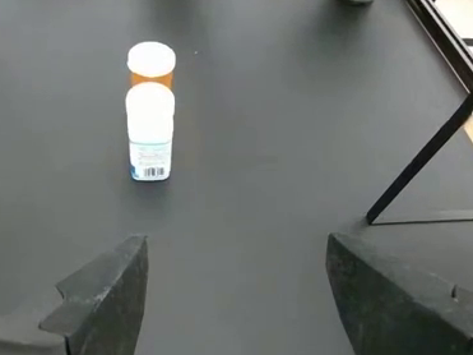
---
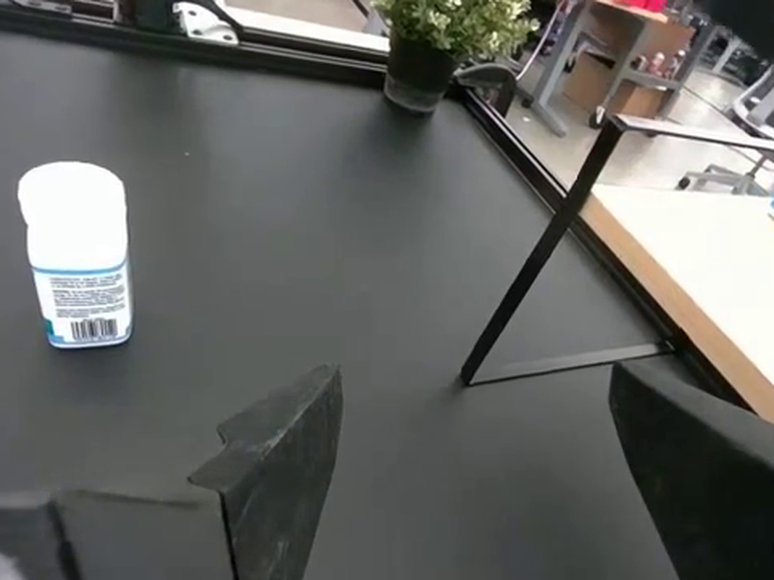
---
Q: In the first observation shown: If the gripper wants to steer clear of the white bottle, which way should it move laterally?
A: right
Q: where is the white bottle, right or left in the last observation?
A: left
